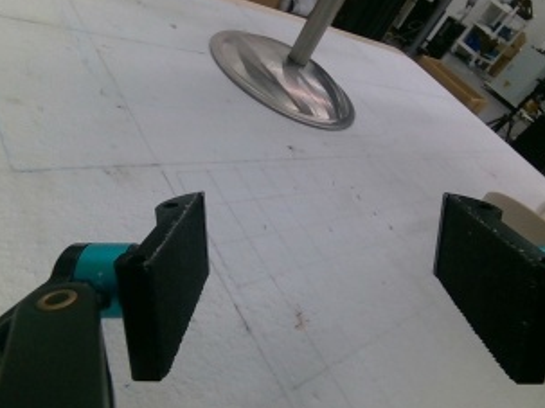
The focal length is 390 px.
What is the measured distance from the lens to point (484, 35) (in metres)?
3.797

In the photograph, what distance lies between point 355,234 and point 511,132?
3.330 metres

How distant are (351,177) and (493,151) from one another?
0.373 meters

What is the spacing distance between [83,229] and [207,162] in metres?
0.085

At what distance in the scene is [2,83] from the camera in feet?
0.643

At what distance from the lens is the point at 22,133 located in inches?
7.03

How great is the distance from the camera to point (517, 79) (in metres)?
3.513

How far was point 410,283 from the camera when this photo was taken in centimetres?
23.5

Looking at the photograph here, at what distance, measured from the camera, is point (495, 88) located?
11.920ft

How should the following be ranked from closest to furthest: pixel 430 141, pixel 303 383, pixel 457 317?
pixel 303 383
pixel 457 317
pixel 430 141

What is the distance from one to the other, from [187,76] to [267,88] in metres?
0.066

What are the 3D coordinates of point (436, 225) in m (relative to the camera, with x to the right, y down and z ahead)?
(0.130, 0.017, 0.304)

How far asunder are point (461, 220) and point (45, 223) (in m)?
0.147

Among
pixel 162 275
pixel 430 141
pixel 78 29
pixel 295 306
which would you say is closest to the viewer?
pixel 162 275

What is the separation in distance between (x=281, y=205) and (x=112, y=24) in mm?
192

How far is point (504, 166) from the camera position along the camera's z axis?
20.91 inches

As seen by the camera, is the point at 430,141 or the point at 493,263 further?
the point at 430,141

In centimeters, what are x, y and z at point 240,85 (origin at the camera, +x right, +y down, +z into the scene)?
(-2.6, -9.5, 31.1)

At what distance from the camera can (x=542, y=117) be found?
2.714 m

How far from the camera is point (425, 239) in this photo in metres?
0.280

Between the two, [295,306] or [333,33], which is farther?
[333,33]

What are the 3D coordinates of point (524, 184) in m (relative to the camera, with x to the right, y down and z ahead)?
(0.339, -0.027, 0.510)

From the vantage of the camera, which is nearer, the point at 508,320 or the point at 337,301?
the point at 508,320
